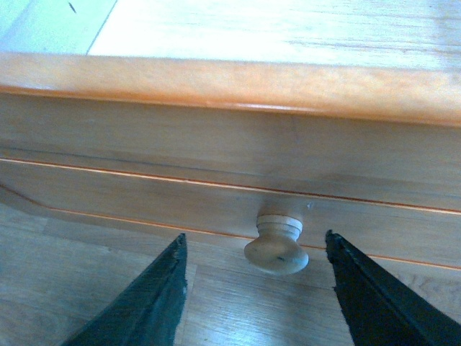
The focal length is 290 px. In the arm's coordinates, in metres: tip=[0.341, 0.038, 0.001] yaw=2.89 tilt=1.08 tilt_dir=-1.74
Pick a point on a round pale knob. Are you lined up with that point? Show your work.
Round pale knob: pixel (278, 246)
Going straight down, the gripper lands at: (254, 248)
Gap right in the picture ≈ 0.009 m
Gap up in the picture ≈ -0.001 m
Picture right, in the arm's axes = (cos(yaw), sin(yaw)) = (cos(2.89), sin(2.89)) = (-0.969, 0.249)
Picture up, in the arm's axes = (-sin(yaw), cos(yaw)) = (-0.249, -0.969)
Move = gap right · picture right + gap up · picture up = 0.009 · (-0.969, 0.249) + (-0.001) · (-0.249, -0.969) = (-0.008, 0.003) m
Goal = tip + move = (0.341, 0.038) + (-0.008, 0.003) = (0.333, 0.041) m
Distance to move = √((-0.008)² + 0.003²) = 0.009 m
Lined up (within 0.02 m)? 0.009 < 0.02, so yes
